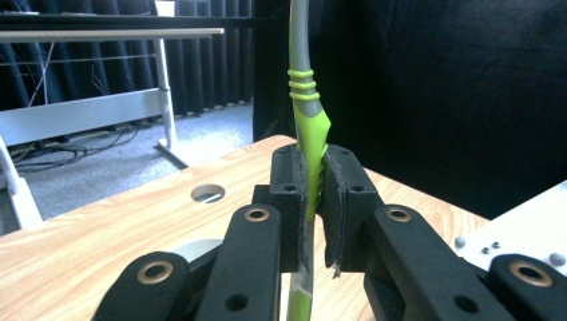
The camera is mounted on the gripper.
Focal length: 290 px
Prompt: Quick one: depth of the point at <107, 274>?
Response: 29cm

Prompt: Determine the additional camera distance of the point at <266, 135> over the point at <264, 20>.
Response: 28cm

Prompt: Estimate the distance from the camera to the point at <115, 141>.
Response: 189cm

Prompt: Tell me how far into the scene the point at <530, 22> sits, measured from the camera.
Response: 92cm

